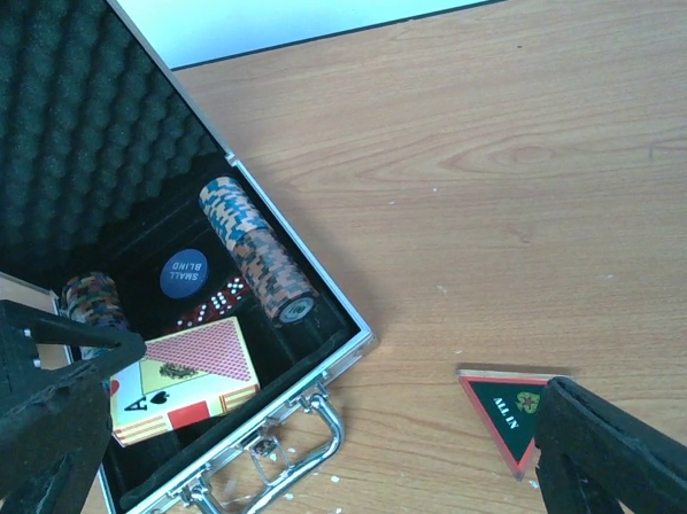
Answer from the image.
### The metal handle, left or right of the fingertips, and how much?
1) 0.076 m to the right
2) 0.076 m to the left
2) 0.076 m to the left

### How far are the pincers' tips from the dark triangular token?
1) 0.106 m
2) 0.862 m
3) 0.429 m
4) 0.213 m
4) 0.213 m

### Relative to my fingertips, how far to the side is the blue disc?
1) 0.120 m to the right
2) 0.120 m to the left
2) 0.120 m to the left

### In the direction the gripper is pointing, how far off is the metal handle?
1) 0.256 m
2) 0.062 m
3) 0.099 m
4) 0.160 m
3) 0.099 m

